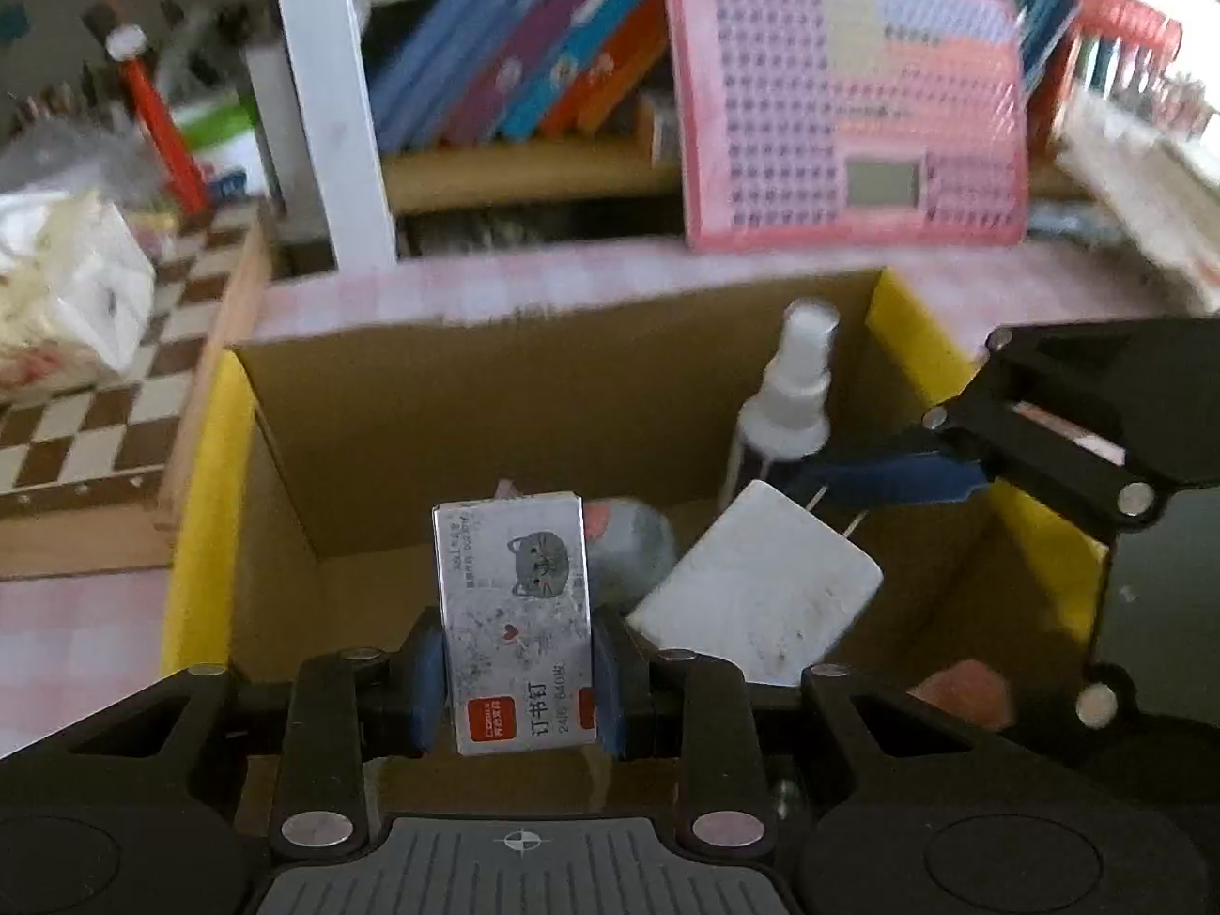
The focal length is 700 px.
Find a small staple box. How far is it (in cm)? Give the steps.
Location: (513, 625)
Edges: (443, 628), (589, 617)
Apparent size = √((589 − 443)² + (628 − 617)²) = 146 px
Physical size ≈ 2.9 cm
Depth = focal length × physical size ÷ apparent size = 700 × 2.9 ÷ 146 = 13.9 cm
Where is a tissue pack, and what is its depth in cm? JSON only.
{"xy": [35, 295], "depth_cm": 26.6}
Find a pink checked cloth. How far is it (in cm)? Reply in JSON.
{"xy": [45, 651], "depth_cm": 26.2}
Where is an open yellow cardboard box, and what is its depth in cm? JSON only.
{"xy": [200, 483], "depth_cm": 17.4}
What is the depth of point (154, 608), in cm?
27.9
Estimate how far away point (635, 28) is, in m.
0.431
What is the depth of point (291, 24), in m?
0.328
